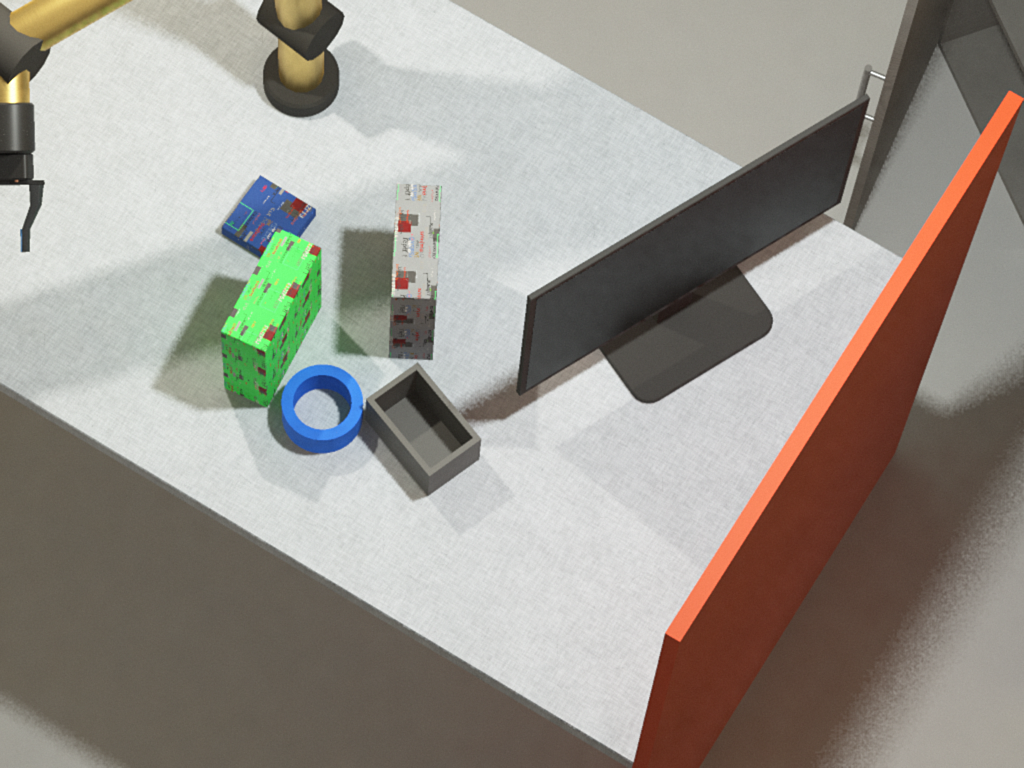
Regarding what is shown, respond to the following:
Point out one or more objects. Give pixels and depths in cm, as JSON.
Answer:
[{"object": "bin", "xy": [423, 429], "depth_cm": 527.6}, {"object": "box", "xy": [266, 216], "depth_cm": 535.7}]

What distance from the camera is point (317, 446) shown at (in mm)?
5238

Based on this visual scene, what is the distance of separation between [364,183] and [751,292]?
0.537 metres

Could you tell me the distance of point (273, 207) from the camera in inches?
211.13

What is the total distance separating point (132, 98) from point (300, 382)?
0.489 metres

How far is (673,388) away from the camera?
5.305 metres

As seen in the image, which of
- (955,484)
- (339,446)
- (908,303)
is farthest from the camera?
(955,484)

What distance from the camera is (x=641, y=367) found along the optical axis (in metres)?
5.314

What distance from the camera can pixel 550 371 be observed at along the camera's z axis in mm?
5208

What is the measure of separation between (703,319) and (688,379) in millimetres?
88

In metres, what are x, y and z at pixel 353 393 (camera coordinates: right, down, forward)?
(-0.205, 0.012, 5.242)

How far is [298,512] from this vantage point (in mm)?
5229

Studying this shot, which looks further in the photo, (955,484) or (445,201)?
(955,484)

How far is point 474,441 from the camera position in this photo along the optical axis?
5.197 m

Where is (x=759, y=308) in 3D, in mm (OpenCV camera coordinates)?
(327, -100, 5353)

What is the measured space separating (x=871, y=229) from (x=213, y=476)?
52.19 inches

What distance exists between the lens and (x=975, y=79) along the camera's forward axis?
620.6 centimetres

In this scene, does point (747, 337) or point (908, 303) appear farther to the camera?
point (747, 337)
